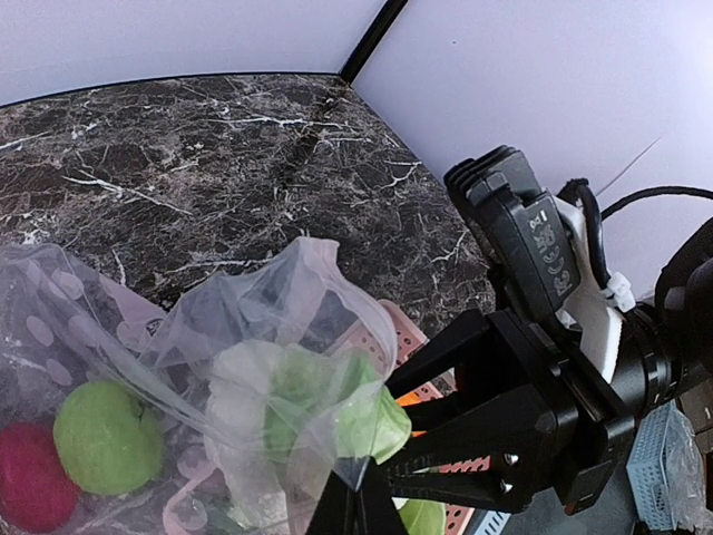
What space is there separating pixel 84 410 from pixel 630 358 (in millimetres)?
318

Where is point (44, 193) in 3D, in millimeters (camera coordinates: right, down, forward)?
(-341, -85, 331)

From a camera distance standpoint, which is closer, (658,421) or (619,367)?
(619,367)

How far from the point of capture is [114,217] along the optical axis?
367mm

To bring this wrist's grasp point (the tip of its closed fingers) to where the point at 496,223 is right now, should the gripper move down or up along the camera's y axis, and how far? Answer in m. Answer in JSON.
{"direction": "up", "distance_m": 0.066}

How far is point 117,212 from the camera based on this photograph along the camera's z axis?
0.372m

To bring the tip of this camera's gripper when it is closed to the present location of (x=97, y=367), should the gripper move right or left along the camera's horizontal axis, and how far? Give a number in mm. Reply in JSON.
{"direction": "left", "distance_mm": 219}

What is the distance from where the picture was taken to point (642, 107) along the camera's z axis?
503 millimetres

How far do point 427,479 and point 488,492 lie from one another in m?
0.028

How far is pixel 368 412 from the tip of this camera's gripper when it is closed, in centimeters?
1.7

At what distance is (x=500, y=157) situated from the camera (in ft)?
0.329

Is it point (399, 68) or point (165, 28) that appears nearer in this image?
point (165, 28)

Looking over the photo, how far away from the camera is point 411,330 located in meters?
0.384

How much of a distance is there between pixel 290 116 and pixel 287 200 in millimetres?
207

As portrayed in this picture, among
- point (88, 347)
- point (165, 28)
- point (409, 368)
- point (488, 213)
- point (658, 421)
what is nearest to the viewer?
point (488, 213)

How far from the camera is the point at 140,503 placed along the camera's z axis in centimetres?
21.1

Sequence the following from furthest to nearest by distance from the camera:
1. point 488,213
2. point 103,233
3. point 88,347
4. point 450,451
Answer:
1. point 103,233
2. point 88,347
3. point 450,451
4. point 488,213

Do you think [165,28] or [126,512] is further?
[165,28]

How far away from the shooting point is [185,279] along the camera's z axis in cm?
37.8

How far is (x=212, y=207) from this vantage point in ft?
1.456

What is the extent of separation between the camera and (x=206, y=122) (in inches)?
20.44

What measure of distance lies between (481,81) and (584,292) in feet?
2.406

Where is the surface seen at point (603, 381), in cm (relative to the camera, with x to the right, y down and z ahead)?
(9.3, 4.1, 11.4)

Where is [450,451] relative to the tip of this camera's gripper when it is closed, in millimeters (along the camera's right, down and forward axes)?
(34, 10, 28)

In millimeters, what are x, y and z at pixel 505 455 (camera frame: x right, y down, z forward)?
(59, 70, 123)

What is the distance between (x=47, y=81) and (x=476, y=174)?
61.1 centimetres

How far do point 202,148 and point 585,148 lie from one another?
669 mm
